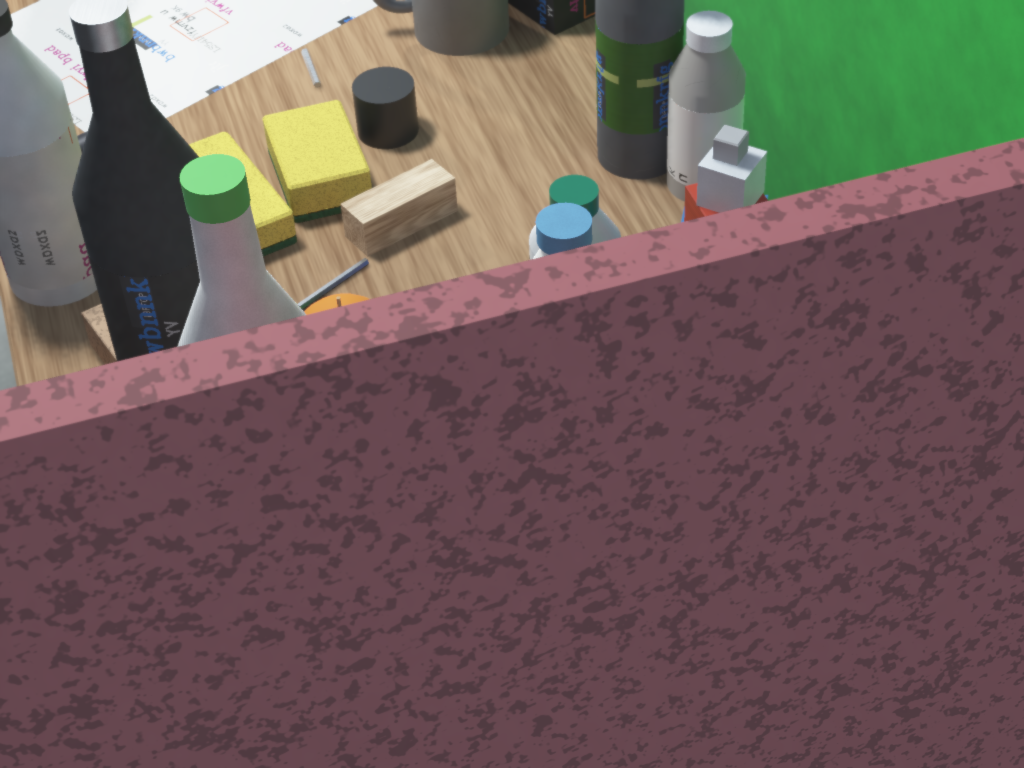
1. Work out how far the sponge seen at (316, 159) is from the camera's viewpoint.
127 cm from the camera.
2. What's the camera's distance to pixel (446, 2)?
Pixel (446, 2) sits about 137 cm away.
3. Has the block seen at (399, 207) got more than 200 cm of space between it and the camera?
no
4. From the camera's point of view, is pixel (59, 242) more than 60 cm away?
yes
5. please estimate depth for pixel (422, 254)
124 cm or so.
